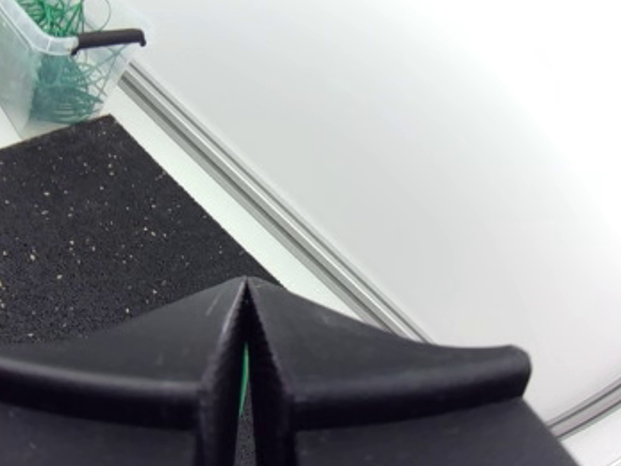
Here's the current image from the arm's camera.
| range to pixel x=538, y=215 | 20.3 inches |
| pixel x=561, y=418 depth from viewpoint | 24.4 inches |
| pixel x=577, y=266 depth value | 20.5 inches |
